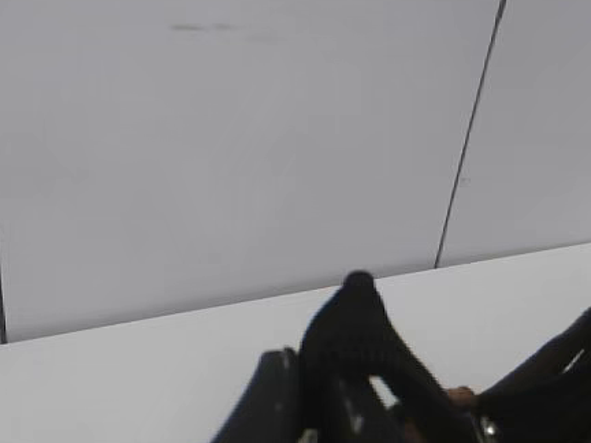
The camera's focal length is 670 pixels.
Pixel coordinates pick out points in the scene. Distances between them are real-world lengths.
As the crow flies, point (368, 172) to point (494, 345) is 18.6cm.
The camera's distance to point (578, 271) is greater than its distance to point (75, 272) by 18.9cm.
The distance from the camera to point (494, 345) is 58.0cm.
